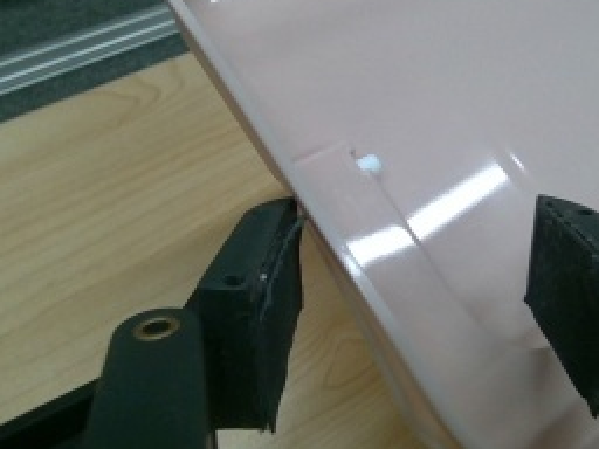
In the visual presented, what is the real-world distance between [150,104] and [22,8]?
106.4 centimetres

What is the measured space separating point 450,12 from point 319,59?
54 mm

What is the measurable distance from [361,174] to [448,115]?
0.041 m

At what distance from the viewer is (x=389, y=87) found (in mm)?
164

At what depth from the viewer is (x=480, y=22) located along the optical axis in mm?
176

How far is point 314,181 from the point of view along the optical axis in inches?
5.50

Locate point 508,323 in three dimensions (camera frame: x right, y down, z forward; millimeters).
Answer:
(53, 25, 122)

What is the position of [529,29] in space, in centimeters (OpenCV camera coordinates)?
(8.5, -7.2, 17.5)

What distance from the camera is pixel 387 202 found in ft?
0.450

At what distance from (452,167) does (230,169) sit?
0.126 metres

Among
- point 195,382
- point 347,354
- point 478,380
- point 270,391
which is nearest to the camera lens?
point 195,382

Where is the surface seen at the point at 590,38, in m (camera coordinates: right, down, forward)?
(0.108, -0.069, 0.173)

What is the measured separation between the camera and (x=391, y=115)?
0.524ft

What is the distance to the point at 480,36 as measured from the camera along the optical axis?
0.173m

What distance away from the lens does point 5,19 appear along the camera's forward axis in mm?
1101

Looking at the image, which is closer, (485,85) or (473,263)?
(473,263)

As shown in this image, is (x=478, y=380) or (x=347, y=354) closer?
(x=478, y=380)

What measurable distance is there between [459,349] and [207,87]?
0.678 ft

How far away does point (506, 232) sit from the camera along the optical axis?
5.43 inches

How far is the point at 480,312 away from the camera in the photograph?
0.124 m

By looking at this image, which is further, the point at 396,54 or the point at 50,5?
the point at 50,5

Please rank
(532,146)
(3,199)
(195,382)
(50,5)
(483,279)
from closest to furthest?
(195,382) → (483,279) → (532,146) → (3,199) → (50,5)

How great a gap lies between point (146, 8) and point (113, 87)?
0.983 meters
